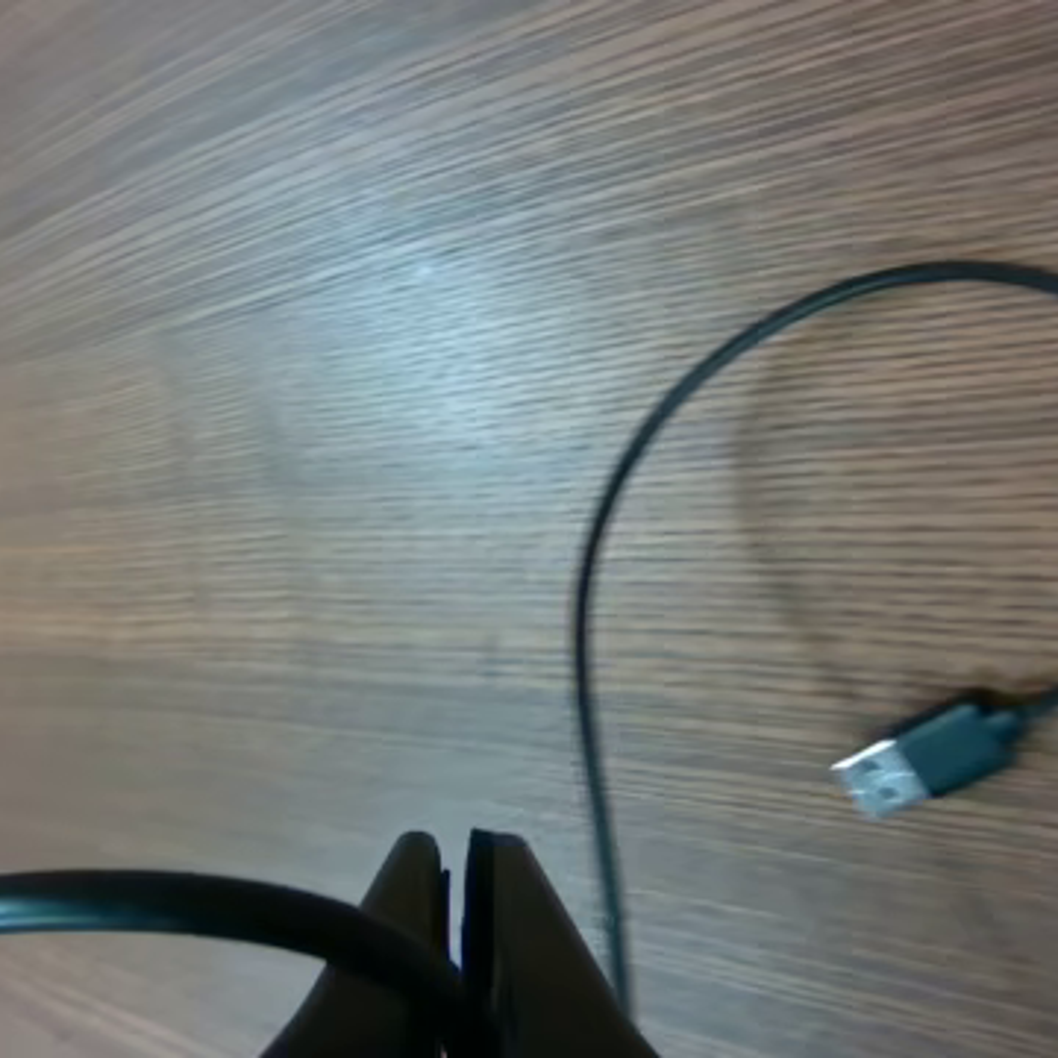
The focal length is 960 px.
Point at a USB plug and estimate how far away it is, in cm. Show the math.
Location: (941, 750)
Opposite edges: (851, 794), (1019, 714)
Size in the image = sqrt((1019 - 851)^2 + (794 - 714)^2) = 186 px
Physical size: about 3.4 cm
Depth = focal length * physical size / size in the image = 960 * 3.4 / 186 = 17.5 cm
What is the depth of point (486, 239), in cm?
21.8
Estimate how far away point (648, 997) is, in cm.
22.2
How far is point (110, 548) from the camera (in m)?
0.31
